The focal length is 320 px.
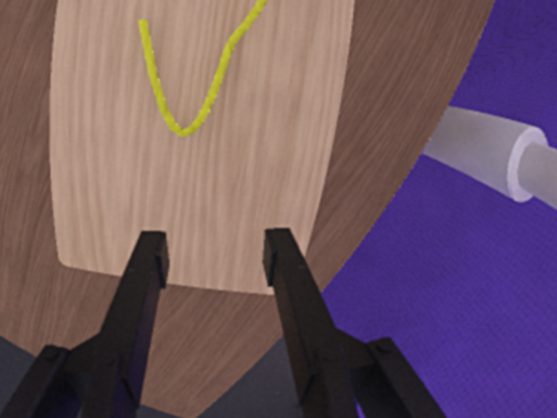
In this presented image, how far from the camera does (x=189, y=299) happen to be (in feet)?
1.006

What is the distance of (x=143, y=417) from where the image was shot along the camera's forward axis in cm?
149.6

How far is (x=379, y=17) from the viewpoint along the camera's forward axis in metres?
0.230

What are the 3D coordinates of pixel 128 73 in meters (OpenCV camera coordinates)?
(-0.115, -0.109, 0.214)

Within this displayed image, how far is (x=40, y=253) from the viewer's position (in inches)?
10.24

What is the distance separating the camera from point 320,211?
0.952ft

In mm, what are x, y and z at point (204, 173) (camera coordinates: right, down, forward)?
(-61, -30, 257)

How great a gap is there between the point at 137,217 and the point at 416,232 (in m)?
0.555

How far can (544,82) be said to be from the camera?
423 mm

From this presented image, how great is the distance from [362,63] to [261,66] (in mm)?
87

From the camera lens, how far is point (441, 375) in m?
0.409

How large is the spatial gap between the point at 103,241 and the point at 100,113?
0.402ft

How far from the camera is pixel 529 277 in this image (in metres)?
0.359

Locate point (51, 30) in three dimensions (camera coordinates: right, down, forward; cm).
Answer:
(-18.3, -15.3, 18.4)

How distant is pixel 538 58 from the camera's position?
442mm
